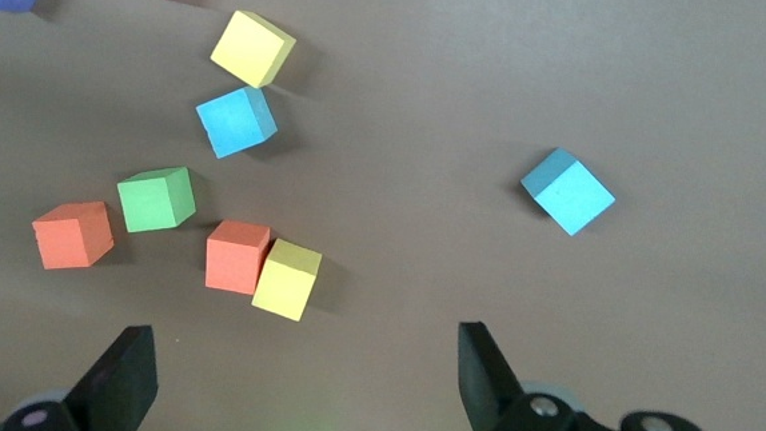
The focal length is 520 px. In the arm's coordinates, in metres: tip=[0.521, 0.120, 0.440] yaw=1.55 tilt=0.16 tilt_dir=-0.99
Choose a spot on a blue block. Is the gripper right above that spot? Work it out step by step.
Blue block: at (236, 118)
Going straight down, the gripper lands at: (378, 116)
Error right in the picture ≈ -0.149 m
Error up in the picture ≈ 0.007 m
Picture right, in the arm's axes = (cos(yaw), sin(yaw)) = (cos(1.55), sin(1.55)) = (0.021, 1.000)
Picture up, in the arm's axes = (-sin(yaw), cos(yaw)) = (-1.000, 0.021)
Move = error right × picture right + error up × picture up = -0.149 × (0.021, 1.000) + 0.007 × (-1.000, 0.021) = (-0.010, -0.149) m
Target = tip + move = (0.521, 0.120) + (-0.010, -0.149) = (0.511, -0.029) m
Length of the move = √((-0.010)² + (-0.149)²) = 0.149 m
Lined up (within 0.02 m)? 0.149 ≥ 0.02, so no
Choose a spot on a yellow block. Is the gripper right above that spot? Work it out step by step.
Yellow block: at (290, 271)
Going straight down, the gripper lands at: (378, 116)
Error right in the picture ≈ -0.097 m
Error up in the picture ≈ -0.168 m
Picture right, in the arm's axes = (cos(yaw), sin(yaw)) = (cos(1.55), sin(1.55)) = (0.021, 1.000)
Picture up, in the arm's axes = (-sin(yaw), cos(yaw)) = (-1.000, 0.021)
Move = error right × picture right + error up × picture up = -0.097 × (0.021, 1.000) + (-0.168) × (-1.000, 0.021) = (0.166, -0.101) m
Target = tip + move = (0.521, 0.120) + (0.166, -0.101) = (0.687, 0.019) m
Length of the move = √(0.166² + (-0.101)²) = 0.194 m
Lined up (within 0.02 m)? 0.194 ≥ 0.02, so no
